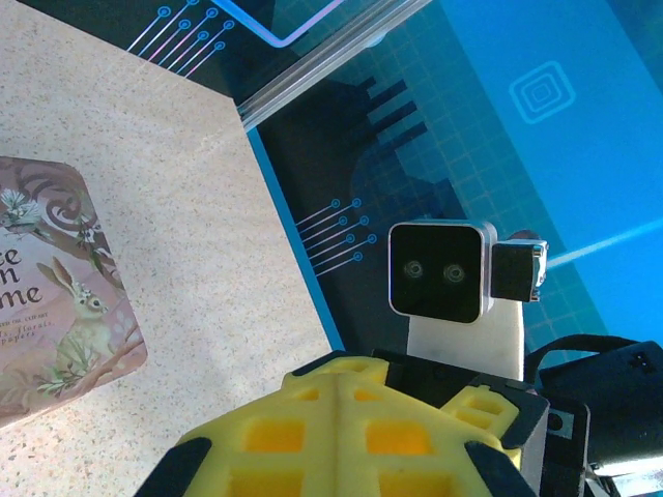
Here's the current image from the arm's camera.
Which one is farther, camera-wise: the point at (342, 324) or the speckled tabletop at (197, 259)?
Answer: point at (342, 324)
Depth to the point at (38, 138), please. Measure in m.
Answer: 0.408
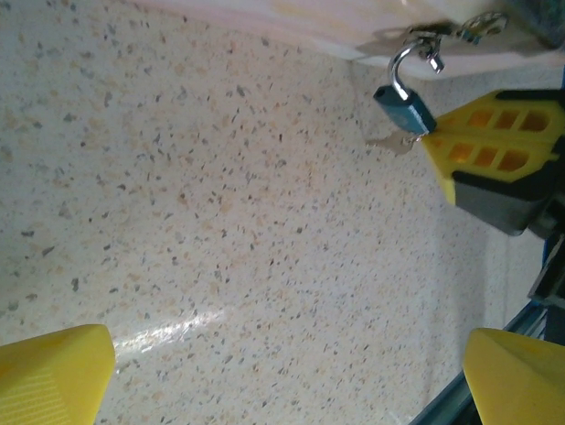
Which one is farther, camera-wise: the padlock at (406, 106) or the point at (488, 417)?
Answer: padlock at (406, 106)
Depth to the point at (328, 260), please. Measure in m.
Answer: 0.204
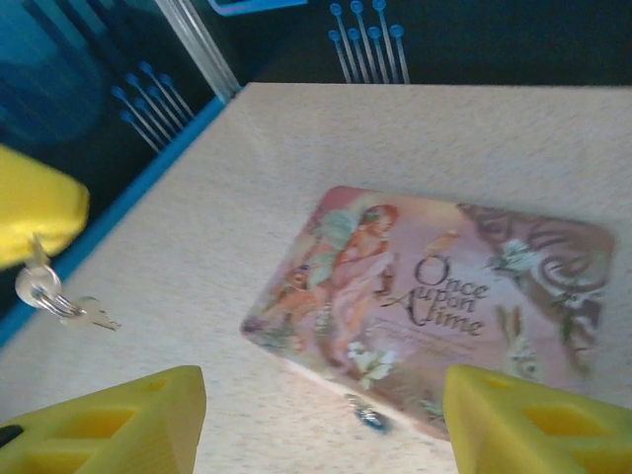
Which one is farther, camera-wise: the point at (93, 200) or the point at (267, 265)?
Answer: point at (93, 200)
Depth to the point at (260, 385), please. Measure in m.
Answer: 0.392
